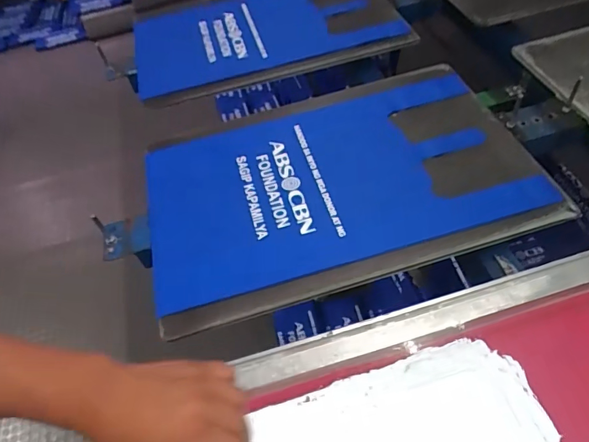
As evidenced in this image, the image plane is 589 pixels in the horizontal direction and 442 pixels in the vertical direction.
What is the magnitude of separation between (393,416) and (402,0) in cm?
90.4

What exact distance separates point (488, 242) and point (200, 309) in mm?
404

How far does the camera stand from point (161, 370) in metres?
0.37

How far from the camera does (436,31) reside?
1051 millimetres

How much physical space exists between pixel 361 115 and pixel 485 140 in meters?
0.21

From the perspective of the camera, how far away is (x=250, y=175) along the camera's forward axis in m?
0.73

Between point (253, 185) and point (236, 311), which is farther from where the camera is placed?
point (253, 185)

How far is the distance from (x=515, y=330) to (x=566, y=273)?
91 mm

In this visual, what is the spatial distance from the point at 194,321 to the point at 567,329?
0.46 meters

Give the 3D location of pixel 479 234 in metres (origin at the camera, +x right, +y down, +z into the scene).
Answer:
(0.256, 0.019, 0.607)

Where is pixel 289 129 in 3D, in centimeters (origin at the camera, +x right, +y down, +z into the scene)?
(-0.8, -16.2, 77.5)

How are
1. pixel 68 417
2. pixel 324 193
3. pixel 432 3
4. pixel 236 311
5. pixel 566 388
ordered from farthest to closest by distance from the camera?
pixel 432 3 > pixel 324 193 > pixel 236 311 > pixel 566 388 > pixel 68 417

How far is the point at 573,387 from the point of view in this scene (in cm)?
48.3

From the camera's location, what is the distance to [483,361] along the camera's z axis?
49.9cm

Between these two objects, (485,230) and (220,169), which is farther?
(220,169)

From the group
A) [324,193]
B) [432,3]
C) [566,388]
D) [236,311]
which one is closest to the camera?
[566,388]

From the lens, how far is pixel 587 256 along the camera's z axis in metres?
0.55

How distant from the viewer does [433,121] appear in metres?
0.76

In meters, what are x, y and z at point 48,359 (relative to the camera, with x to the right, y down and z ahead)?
(-0.193, 0.109, 0.345)

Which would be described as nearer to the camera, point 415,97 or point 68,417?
point 68,417

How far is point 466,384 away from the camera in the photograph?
48.6 cm

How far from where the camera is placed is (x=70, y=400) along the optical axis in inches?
13.13

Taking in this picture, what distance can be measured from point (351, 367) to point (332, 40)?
0.78 metres
